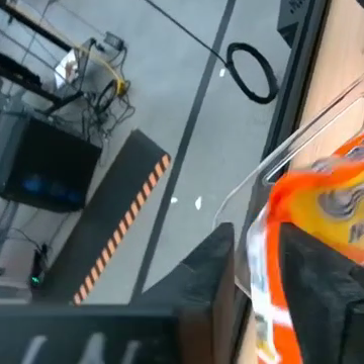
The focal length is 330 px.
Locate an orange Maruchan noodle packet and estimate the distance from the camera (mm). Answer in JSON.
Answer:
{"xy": [363, 192], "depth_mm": 117}

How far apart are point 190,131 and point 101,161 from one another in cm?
80.8

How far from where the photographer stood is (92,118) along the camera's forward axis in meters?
2.534

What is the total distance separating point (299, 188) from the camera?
0.105 m

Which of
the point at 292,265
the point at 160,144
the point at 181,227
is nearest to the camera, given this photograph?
the point at 292,265

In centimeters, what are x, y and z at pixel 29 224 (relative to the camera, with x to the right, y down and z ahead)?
(-113.9, 31.9, 266.0)

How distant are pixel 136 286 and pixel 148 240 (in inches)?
9.17

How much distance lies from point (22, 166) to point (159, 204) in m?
0.868

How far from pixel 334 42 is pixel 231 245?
0.299 meters

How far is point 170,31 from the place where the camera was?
7.449 ft

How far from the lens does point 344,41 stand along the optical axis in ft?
0.968

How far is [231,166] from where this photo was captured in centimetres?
147.8

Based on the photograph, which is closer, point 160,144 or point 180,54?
point 160,144

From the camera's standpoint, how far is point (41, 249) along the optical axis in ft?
8.136

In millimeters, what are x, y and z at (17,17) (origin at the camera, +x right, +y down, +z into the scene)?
(-1209, -1225, 2630)

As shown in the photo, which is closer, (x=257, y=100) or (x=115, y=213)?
(x=257, y=100)

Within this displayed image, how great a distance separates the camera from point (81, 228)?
2.190 meters

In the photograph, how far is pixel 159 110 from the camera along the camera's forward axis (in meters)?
2.036
